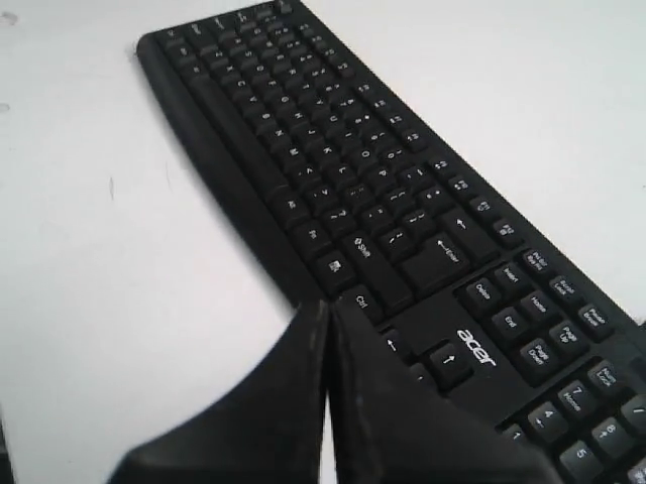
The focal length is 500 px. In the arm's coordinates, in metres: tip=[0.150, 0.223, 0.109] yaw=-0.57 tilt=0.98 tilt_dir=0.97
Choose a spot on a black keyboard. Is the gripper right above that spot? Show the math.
Black keyboard: pixel (350, 201)
Going straight down, the gripper lands at: (308, 462)
Offset right in the image ≈ 0.022 m
Offset up in the image ≈ 0.135 m
Image right, in the arm's axes = (cos(yaw), sin(yaw)) = (cos(-0.57), sin(-0.57)) = (0.842, -0.540)
Image up, in the arm's axes = (-sin(yaw), cos(yaw)) = (0.540, 0.842)
Move = offset right × image right + offset up × image up = 0.022 × (0.842, -0.540) + 0.135 × (0.540, 0.842) = (0.091, 0.102) m
New position = tip + move = (0.150, 0.223) + (0.091, 0.102) = (0.241, 0.325) m
Distance to move = √(0.091² + 0.102²) = 0.137 m
Lined up (within 0.02 m)? 0.137 ≥ 0.02, so no
